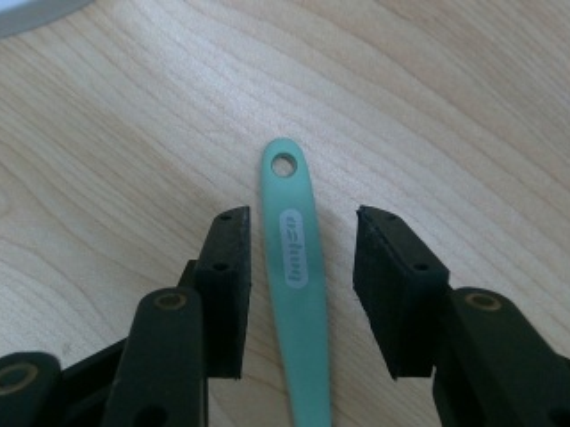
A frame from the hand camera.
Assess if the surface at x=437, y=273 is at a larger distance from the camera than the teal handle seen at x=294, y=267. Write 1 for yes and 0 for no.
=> 0
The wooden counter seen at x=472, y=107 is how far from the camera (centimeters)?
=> ~13.2 cm.
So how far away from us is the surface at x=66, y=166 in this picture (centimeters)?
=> ~12.4 cm.
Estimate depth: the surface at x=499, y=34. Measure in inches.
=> ~5.2 in.
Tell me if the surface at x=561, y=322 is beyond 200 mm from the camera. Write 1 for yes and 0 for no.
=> 0
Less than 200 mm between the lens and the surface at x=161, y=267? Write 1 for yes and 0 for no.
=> 1
